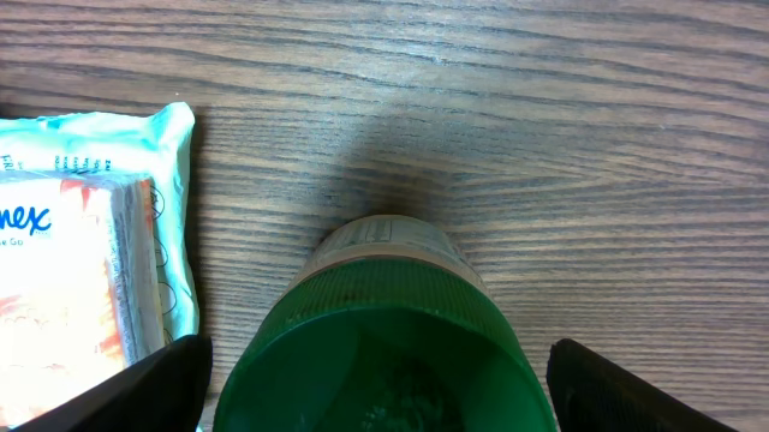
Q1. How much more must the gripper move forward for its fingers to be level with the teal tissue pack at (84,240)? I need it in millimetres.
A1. 19 mm

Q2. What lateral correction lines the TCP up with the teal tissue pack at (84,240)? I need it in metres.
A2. 0.080 m to the left

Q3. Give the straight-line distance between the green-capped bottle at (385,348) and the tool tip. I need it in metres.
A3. 0.023 m

